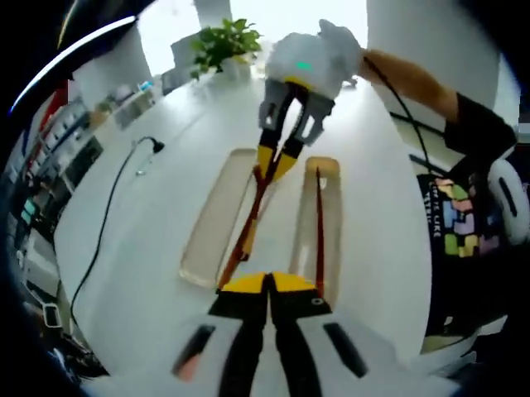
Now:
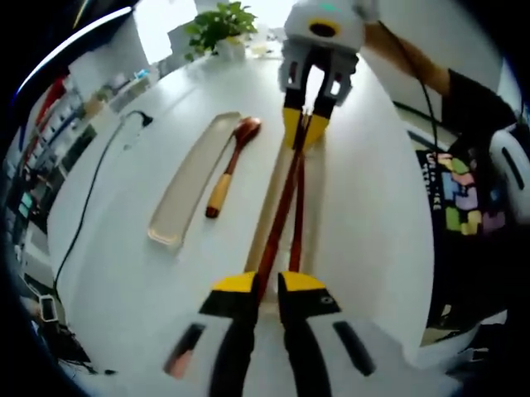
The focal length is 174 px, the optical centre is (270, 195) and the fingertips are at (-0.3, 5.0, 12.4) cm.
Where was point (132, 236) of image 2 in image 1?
[160, 274]
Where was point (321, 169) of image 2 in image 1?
[338, 199]
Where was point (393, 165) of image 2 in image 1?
[397, 195]
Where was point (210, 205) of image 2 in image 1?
[240, 249]
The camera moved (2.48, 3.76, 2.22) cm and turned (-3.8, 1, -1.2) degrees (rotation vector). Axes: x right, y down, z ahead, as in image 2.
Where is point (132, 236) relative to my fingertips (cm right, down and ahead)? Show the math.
Same point in image 1: (160, 274)
Lens distortion: too large to triangulate
Estimated depth ≈ 17.1 cm
Right of the camera ≈ -18.4 cm
Down from the camera ≈ 5.5 cm
From the fingertips = (right, down, depth) − fingertips = (-18.4, 5.5, 17.1) − (-0.3, 5.0, 12.4) = (-18.1, 0.5, 4.7) cm
Between the fingers? no
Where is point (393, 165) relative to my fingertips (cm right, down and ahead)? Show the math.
Same point in image 1: (397, 195)
Lens distortion: too large to triangulate
Estimated depth ≈ 18.8 cm
Right of the camera ≈ 16.6 cm
Down from the camera ≈ -4.0 cm
From the fingertips = (right, down, depth) − fingertips = (16.6, -4.0, 18.8) − (-0.3, 5.0, 12.4) = (16.9, -9.0, 6.4) cm
Between the fingers? no
